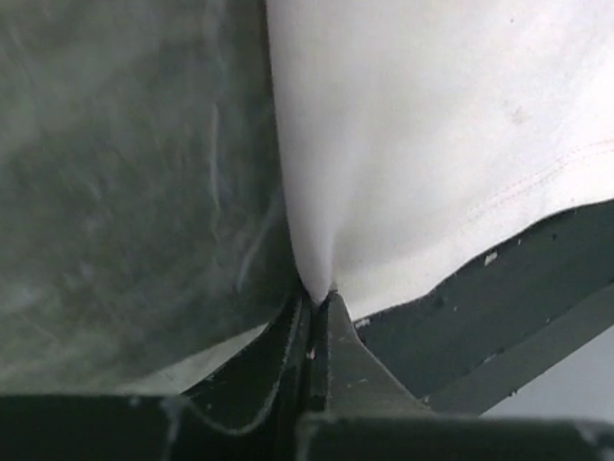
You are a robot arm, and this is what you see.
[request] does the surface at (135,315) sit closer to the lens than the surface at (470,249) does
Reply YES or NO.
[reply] YES
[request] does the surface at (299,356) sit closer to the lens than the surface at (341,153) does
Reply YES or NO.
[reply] YES
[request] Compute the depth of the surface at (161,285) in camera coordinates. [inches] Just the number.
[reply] 4.9
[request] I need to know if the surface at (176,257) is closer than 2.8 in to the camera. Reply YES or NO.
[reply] NO
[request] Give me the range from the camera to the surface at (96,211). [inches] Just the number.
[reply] 4.2
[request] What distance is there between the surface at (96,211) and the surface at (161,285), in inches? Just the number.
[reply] 1.0
